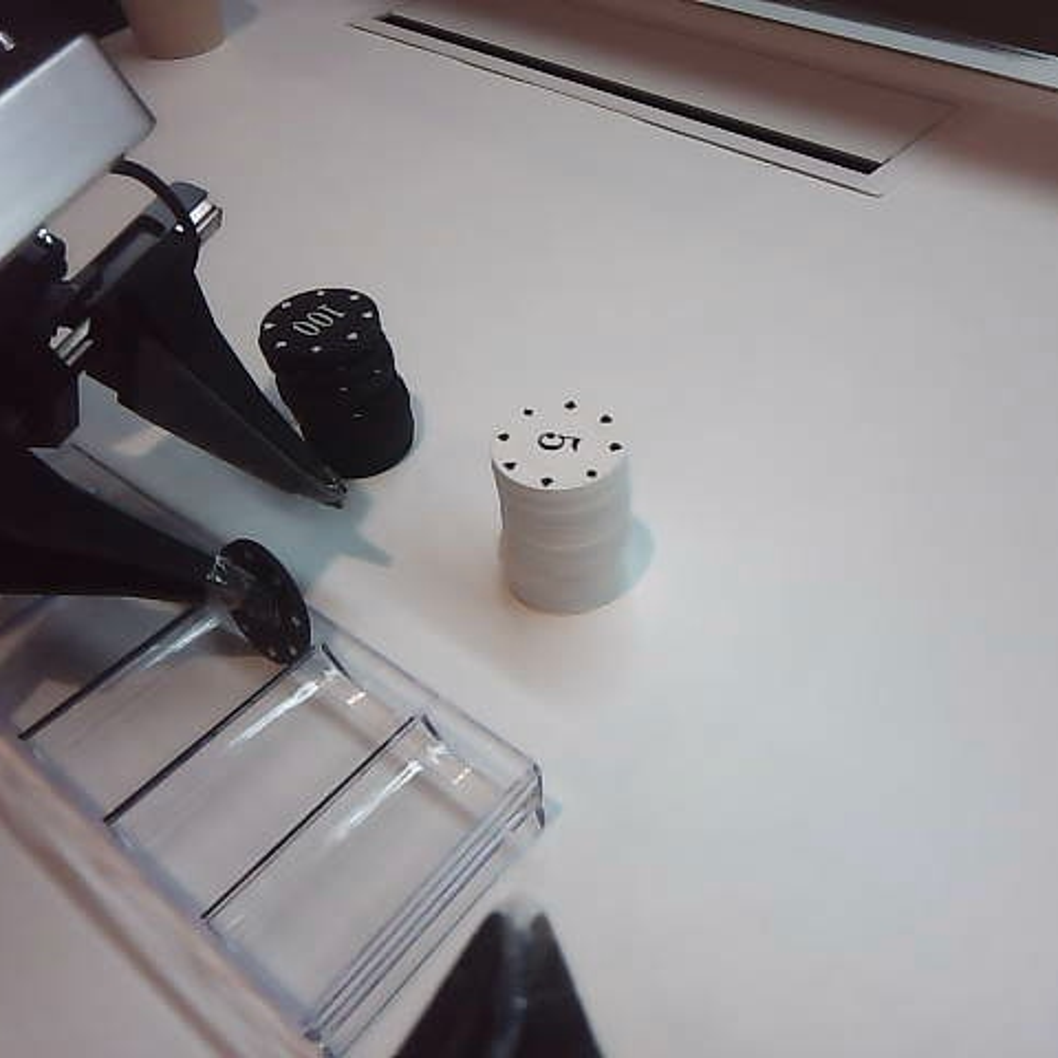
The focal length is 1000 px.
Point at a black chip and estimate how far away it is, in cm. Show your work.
Location: (265, 602)
Edges: (233, 540), (293, 660)
Apparent span = √((293 - 233)² + (660 - 540)²) = 134 px
True span ≈ 3.8 cm
Distance = focal length · true span / apparent span = 1000 · 3.8 / 134 = 28.4 cm
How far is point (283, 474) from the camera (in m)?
0.297
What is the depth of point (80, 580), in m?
0.275
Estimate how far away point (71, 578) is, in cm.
27.4
